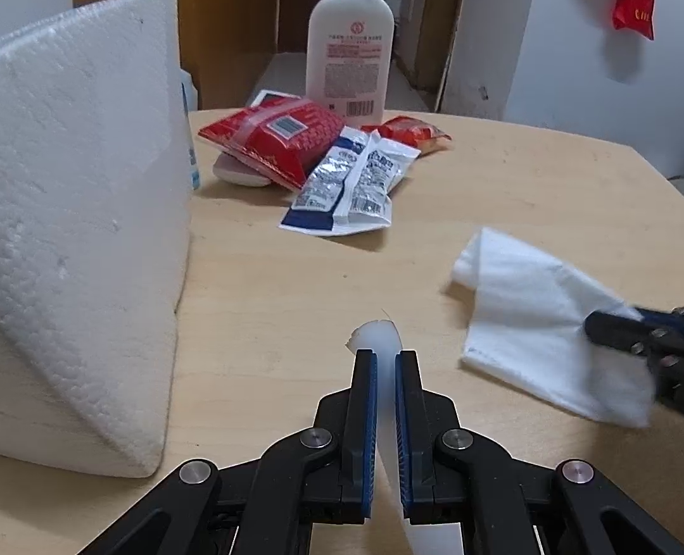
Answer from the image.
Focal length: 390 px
Q1. Which object has the greater depth, the point at column 410, row 535 or the point at column 420, row 11?
A1. The point at column 420, row 11 is more distant.

Q2. How far from the camera would you say the light wooden table at column 540, row 176 is in centimeters? It may not be in the frame, in which case answer missing.
A2. I'd say 34.8 centimetres.

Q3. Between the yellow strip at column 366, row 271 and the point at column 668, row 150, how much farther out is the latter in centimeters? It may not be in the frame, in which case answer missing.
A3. missing

Q4. Could you estimate how far the point at column 421, row 95 is from the camera in centimeters?
A4. 266.4 centimetres, roughly.

